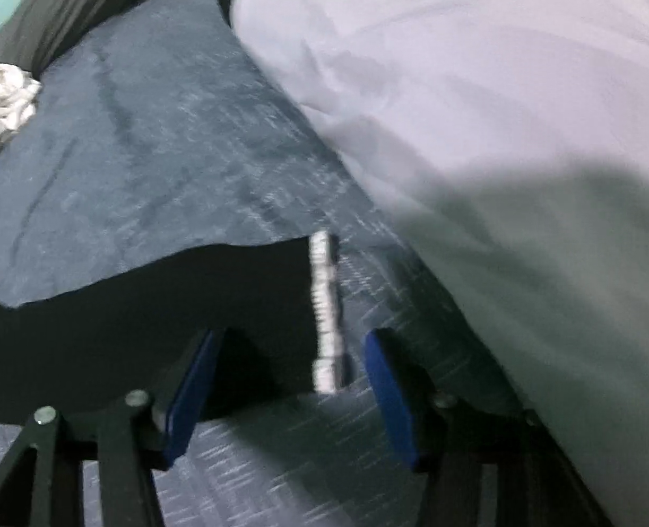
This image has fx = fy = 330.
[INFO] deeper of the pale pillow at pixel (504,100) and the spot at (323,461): spot at (323,461)
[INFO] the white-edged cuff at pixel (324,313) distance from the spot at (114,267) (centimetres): 13.9
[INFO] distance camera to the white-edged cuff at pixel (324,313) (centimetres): 13.2
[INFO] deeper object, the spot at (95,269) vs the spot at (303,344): spot at (95,269)
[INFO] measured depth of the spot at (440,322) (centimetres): 12.3
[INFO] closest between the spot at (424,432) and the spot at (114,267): spot at (424,432)
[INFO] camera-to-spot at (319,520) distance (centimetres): 10.1
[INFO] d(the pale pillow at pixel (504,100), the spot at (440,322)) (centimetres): 8.9
